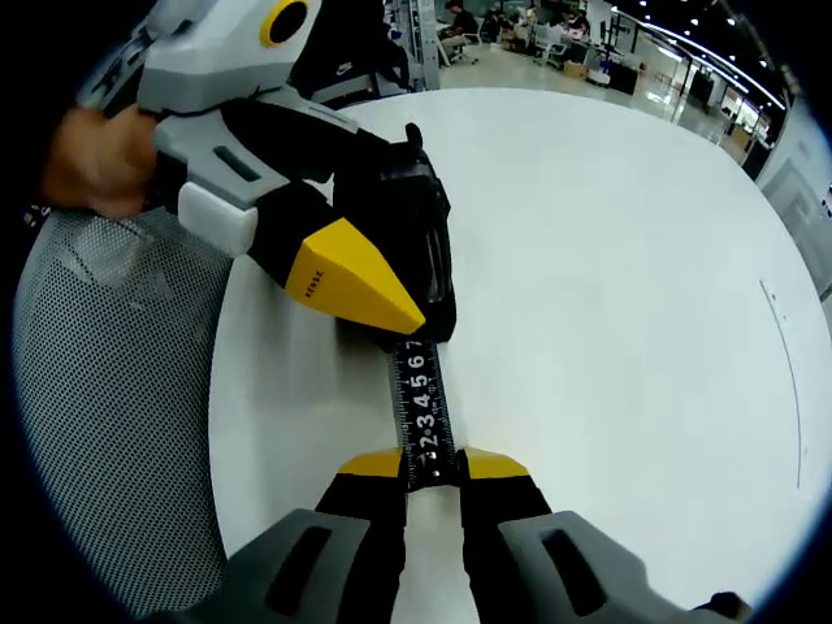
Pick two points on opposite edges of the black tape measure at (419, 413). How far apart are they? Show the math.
Physical size ≈ 2.2 cm
Edges: (396, 418), (446, 409)
Size in pixels = √((446 - 396)² + (418 - 409)²) = 51 px
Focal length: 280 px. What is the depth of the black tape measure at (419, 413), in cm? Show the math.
Depth = focal length · physical size / size in pixels = 280 · 2.2 / 51 = 12.1 cm
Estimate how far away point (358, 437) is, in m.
0.132
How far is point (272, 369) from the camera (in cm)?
15.3
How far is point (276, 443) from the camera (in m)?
0.132
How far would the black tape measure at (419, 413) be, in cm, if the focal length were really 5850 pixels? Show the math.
Depth = focal length · physical size / size in pixels = 5850 · 2.2 / 51 = 252.4 cm
